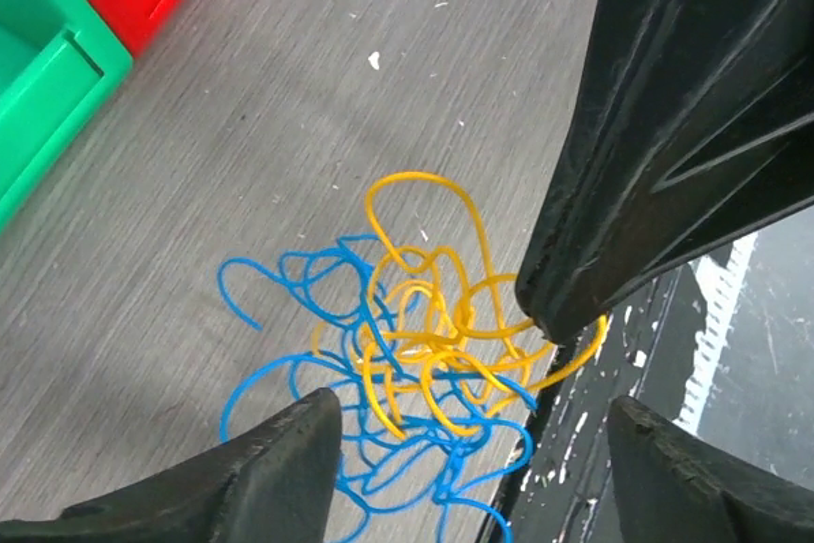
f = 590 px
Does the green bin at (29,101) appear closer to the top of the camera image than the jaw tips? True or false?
true
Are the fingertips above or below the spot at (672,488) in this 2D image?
above
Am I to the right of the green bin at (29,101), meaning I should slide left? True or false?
true
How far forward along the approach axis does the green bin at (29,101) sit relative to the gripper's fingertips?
~13.3cm
